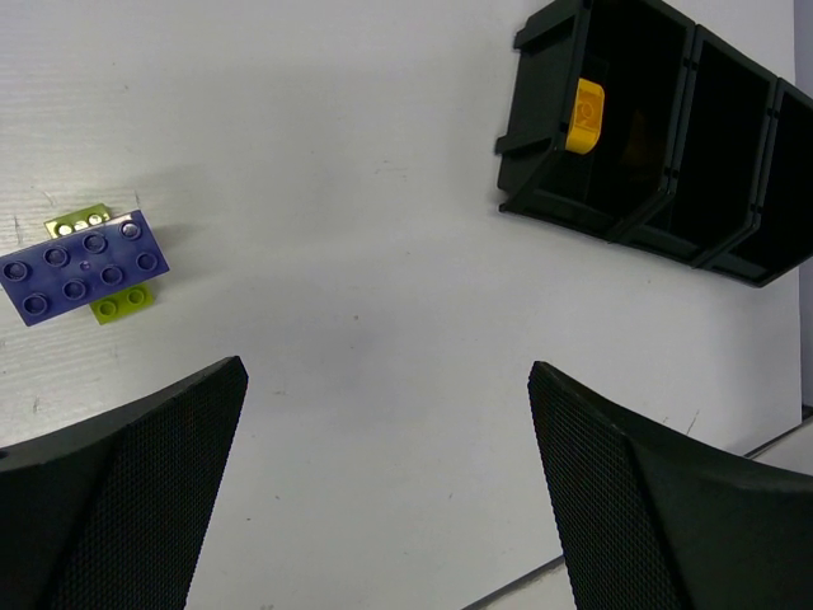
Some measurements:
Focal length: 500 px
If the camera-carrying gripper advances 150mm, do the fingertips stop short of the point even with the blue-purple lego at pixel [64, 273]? no
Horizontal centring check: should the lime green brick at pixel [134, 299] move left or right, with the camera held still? right
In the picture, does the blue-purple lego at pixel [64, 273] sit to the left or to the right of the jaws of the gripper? left
